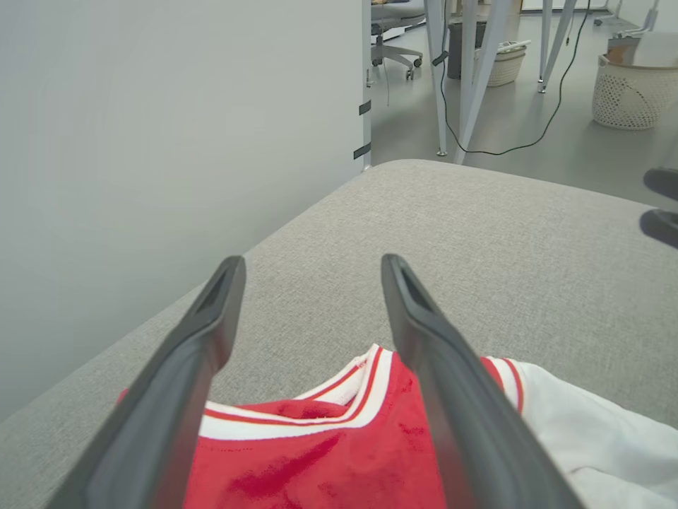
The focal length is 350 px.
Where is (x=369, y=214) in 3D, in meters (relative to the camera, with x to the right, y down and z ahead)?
(0.041, -0.057, 0.492)

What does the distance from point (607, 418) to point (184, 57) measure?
0.53 metres

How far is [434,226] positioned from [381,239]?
0.07 m

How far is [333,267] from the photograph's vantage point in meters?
0.39

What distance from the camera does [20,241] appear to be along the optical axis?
1.154 ft

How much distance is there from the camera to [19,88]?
11.60 inches

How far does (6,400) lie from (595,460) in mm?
642

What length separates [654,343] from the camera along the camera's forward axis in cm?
30.1

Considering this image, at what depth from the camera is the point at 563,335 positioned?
1.002ft

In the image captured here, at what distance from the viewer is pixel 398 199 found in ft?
1.72

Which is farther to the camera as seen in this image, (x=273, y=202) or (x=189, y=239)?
(x=273, y=202)

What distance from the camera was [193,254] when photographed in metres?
0.52

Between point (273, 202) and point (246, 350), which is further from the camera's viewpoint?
point (273, 202)

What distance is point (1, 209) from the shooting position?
32.6 cm

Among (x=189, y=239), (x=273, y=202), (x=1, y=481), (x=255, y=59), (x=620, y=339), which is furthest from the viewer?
(x=273, y=202)

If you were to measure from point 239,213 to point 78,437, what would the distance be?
1.262 feet

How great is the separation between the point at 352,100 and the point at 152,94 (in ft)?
1.16

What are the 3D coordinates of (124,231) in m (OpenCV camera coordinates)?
(-0.290, -0.031, 0.434)

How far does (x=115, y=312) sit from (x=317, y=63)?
0.49 metres

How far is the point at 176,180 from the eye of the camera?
454 millimetres

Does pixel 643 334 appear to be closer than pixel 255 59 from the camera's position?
Yes

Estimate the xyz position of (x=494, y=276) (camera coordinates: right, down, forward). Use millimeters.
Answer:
(156, 22, 367)

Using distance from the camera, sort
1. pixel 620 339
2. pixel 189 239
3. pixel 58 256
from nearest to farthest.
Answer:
pixel 620 339 → pixel 58 256 → pixel 189 239
